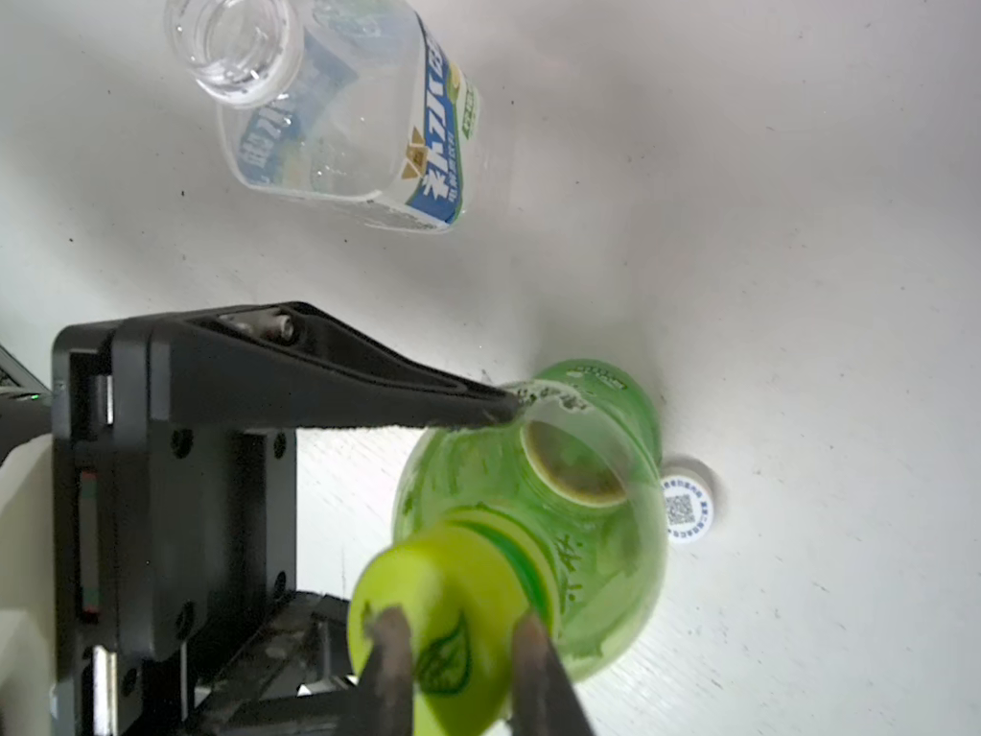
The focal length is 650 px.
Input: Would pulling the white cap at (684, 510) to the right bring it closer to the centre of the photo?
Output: no
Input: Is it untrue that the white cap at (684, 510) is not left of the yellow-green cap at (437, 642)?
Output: no
